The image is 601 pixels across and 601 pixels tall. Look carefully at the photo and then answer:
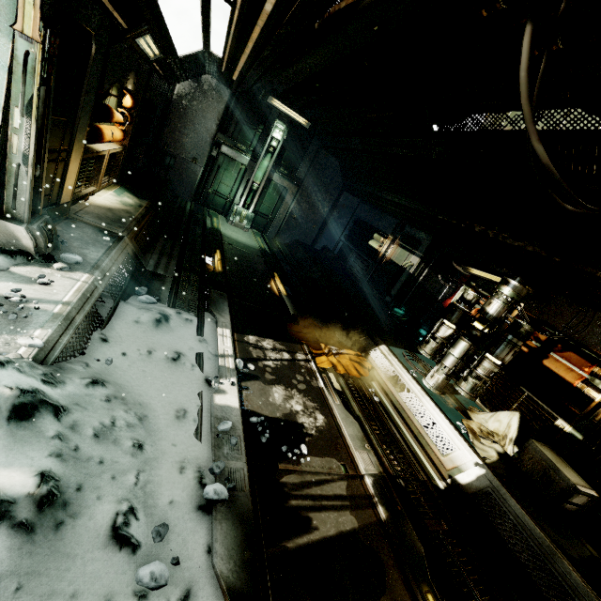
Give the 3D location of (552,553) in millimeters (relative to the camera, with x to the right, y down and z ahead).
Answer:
(2832, 2842, 3375)

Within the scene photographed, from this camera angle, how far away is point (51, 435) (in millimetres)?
1933

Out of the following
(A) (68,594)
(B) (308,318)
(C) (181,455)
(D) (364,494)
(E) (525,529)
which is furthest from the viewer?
(B) (308,318)

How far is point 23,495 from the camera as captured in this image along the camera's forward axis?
160cm

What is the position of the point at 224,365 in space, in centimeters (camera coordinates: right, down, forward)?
(-101, 87, 400)

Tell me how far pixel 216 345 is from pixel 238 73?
273 inches

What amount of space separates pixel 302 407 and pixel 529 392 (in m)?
4.50

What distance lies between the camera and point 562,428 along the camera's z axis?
506 centimetres

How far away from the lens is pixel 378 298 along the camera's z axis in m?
10.1

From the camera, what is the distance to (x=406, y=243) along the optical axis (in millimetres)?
9836

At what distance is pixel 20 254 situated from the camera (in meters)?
3.17

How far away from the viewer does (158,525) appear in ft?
6.79

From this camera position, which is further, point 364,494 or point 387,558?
point 364,494

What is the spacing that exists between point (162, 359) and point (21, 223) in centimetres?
200

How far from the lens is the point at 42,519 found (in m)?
1.63

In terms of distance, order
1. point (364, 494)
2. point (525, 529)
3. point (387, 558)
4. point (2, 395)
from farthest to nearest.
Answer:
1. point (525, 529)
2. point (364, 494)
3. point (387, 558)
4. point (2, 395)

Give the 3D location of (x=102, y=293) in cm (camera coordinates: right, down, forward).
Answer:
(-264, -9, 401)

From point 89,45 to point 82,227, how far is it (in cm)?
228

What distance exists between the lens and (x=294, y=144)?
453 inches

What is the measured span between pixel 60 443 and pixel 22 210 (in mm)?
2518

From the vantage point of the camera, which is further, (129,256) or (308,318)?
(308,318)

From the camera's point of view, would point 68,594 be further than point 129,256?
No

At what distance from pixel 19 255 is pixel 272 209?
1003cm
